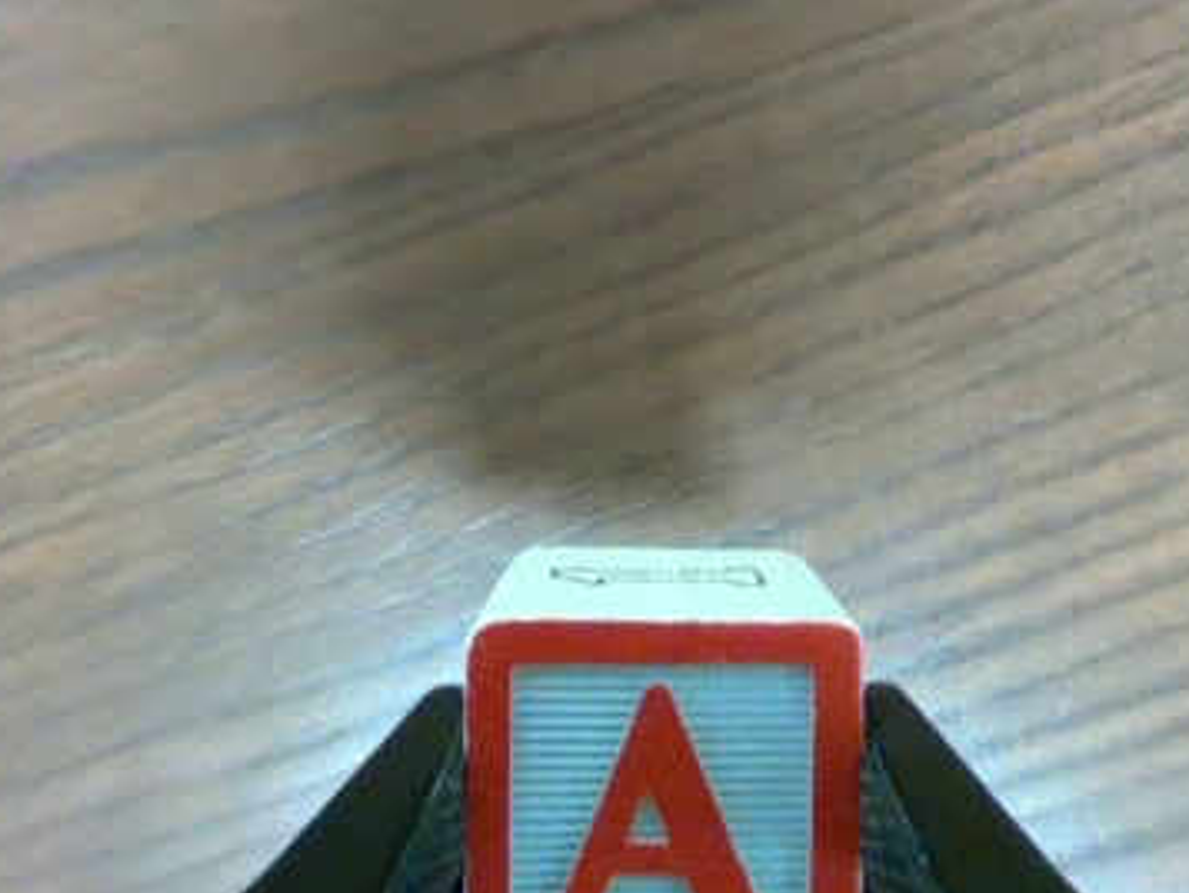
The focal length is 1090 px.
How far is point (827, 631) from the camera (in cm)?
8.0
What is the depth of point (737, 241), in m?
0.14
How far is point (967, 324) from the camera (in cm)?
14.1
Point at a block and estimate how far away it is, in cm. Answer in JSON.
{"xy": [664, 658], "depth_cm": 7.9}
